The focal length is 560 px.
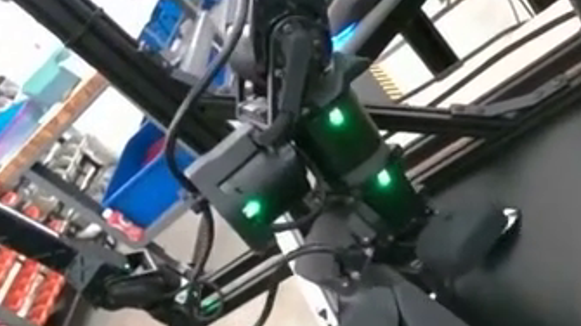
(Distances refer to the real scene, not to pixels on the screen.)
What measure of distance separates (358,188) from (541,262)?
6.45 inches

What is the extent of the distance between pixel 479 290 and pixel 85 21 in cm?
40.0

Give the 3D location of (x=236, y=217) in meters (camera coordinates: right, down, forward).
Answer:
(-0.034, 0.036, 0.372)

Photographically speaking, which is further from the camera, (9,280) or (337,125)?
(9,280)

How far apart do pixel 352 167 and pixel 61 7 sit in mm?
284

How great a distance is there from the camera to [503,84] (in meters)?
0.574

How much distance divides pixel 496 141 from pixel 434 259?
22.2 centimetres

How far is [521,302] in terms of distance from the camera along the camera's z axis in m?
0.417

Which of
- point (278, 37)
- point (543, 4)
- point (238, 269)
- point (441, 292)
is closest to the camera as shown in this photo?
point (278, 37)

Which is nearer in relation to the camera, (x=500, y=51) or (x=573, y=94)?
(x=573, y=94)

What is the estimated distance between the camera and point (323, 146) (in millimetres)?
391

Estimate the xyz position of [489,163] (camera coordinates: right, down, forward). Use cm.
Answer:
(19.8, 0.1, 54.8)

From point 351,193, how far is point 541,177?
0.651 feet

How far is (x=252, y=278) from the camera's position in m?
0.707

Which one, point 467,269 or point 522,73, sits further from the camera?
point 522,73

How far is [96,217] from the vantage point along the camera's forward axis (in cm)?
245.0

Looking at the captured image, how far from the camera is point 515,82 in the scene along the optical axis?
1.848 feet

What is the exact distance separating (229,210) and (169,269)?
40.0cm

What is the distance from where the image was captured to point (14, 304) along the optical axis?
10.739 ft

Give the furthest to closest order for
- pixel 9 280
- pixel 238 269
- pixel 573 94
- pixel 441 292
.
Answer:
pixel 9 280 > pixel 238 269 > pixel 573 94 > pixel 441 292

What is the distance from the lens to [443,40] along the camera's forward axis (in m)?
1.517

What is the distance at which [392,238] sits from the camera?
0.415 metres

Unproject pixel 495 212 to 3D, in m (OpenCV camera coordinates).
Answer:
(0.142, 0.034, 0.380)
